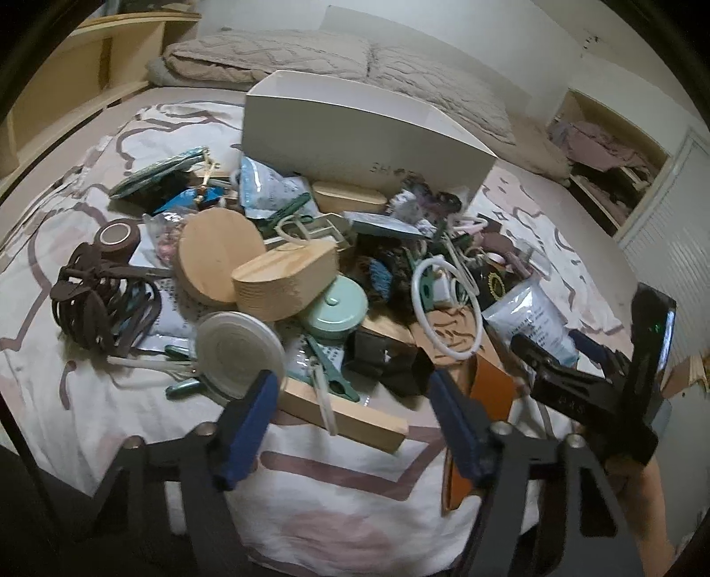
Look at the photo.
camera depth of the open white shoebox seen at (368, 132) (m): 0.24
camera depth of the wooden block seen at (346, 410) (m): 0.14
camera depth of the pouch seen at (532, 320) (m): 0.22
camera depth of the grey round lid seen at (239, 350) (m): 0.12
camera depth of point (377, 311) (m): 0.20
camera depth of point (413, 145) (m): 0.25
